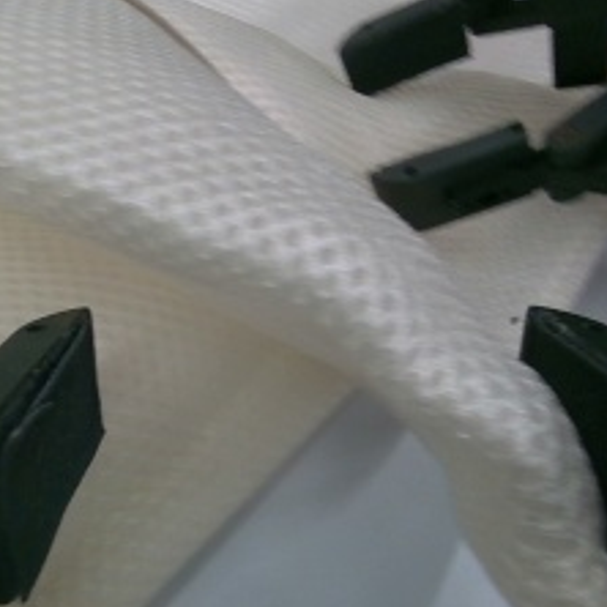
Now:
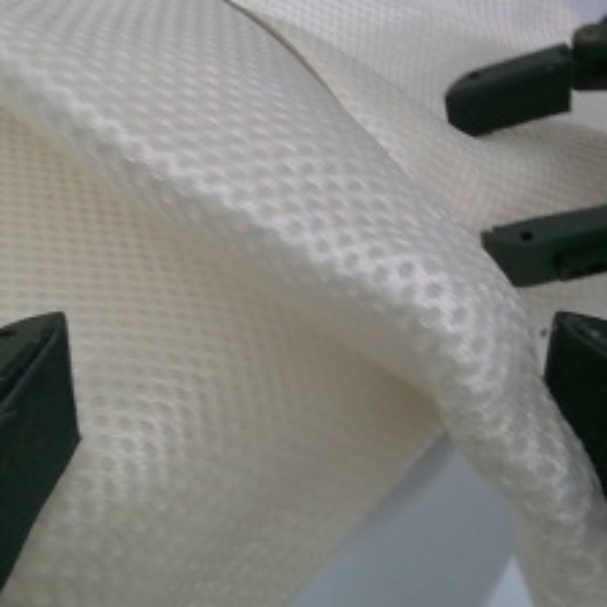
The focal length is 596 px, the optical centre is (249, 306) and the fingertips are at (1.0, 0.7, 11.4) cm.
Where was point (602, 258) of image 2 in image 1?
[492, 187]
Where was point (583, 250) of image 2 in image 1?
[473, 182]
